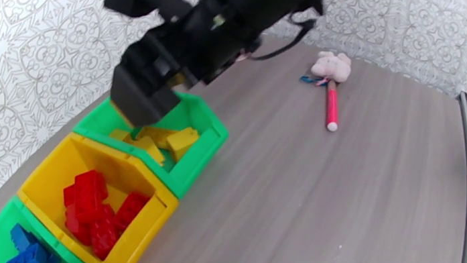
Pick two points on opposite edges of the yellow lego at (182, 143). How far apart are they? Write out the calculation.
Physical span: about 4.3 cm
Opposite edges: (170, 150), (198, 135)
Apparent span = sqrt((198 - 170)^2 + (150 - 135)^2) = 32 px
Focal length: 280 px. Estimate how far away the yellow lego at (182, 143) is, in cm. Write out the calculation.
Depth = focal length * physical span / apparent span = 280 * 4.3 / 32 = 37.6 cm
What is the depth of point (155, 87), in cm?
21.0
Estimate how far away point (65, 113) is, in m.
0.510
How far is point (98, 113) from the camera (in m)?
0.365
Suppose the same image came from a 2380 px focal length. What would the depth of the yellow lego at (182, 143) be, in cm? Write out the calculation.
Depth = focal length * physical span / apparent span = 2380 * 4.3 / 32 = 319.8 cm
